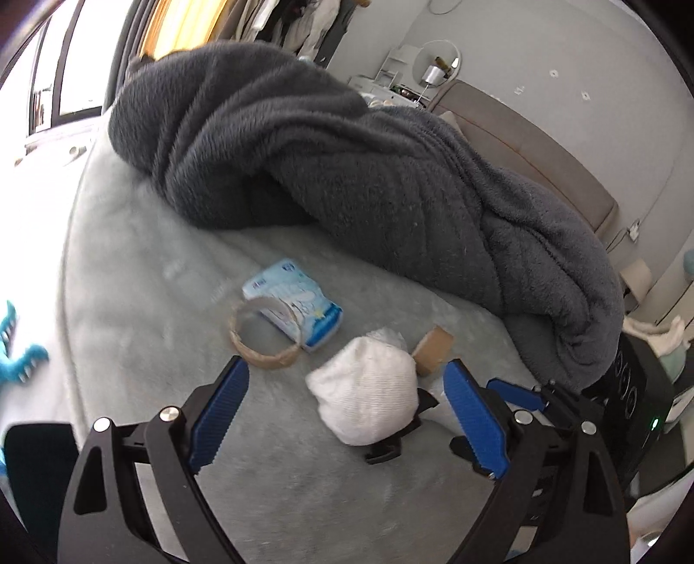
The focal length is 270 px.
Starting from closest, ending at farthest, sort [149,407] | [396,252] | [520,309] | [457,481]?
[149,407], [457,481], [396,252], [520,309]

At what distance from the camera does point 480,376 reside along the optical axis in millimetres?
261

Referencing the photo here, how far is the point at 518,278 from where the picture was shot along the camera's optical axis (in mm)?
337

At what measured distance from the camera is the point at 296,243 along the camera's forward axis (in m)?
0.30

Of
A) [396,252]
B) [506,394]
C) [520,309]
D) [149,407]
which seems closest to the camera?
[149,407]

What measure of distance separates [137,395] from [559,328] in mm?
481

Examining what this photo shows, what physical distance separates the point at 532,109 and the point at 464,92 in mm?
549

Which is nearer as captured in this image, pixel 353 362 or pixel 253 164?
pixel 353 362

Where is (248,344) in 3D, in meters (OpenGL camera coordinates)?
(-0.068, -0.040, -0.177)

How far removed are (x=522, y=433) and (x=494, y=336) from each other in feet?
1.06

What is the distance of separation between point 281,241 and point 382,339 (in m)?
0.16

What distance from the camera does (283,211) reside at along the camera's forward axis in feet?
0.93

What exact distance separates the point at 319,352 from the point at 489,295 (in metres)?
0.29

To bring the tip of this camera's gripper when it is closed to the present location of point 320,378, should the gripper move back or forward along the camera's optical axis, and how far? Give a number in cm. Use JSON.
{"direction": "forward", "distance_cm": 2.2}

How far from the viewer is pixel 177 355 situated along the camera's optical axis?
0.14m

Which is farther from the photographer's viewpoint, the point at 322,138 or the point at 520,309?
the point at 520,309

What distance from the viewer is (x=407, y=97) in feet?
5.77

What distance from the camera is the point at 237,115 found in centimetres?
17.6

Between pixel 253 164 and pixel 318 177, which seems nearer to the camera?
pixel 253 164

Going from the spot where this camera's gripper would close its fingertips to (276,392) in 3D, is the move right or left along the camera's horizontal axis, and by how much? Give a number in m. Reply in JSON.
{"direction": "left", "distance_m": 0.045}

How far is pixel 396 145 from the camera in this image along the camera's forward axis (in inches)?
11.02

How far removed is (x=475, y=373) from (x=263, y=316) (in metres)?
0.23

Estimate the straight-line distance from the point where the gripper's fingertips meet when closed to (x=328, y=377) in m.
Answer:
0.03

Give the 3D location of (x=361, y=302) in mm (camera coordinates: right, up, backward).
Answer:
(17, -16, -273)

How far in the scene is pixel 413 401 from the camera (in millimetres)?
142

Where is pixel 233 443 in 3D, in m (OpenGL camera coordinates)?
(-0.064, -0.089, -0.125)

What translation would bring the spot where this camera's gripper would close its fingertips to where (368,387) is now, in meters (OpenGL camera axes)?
(0.013, -0.020, -0.008)
